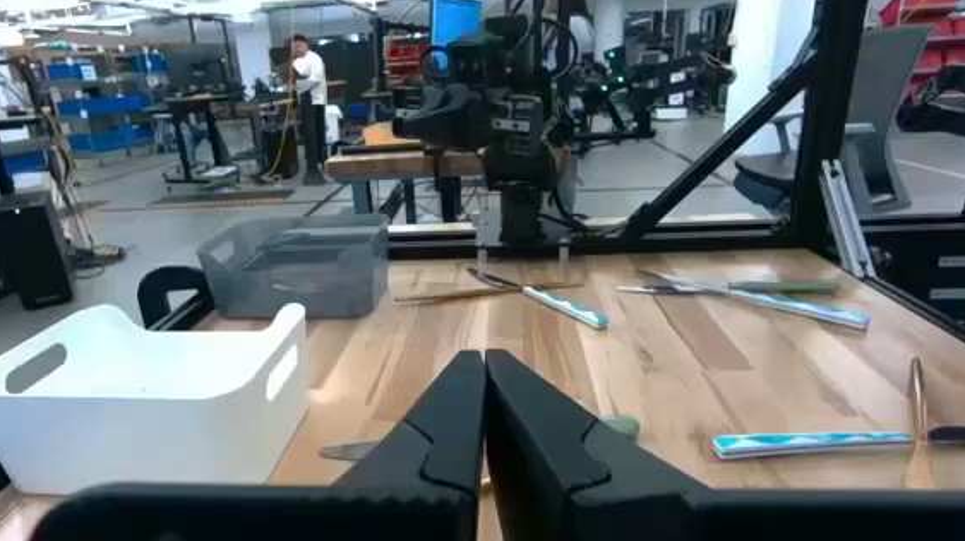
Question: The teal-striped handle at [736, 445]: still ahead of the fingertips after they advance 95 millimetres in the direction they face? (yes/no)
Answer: Yes.

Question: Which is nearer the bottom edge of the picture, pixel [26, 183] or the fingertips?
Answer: The fingertips.

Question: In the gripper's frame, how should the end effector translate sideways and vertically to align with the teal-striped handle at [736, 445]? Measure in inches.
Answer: Right 6.8 inches, down 6.1 inches.

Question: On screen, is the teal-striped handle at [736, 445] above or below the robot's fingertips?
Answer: Below.

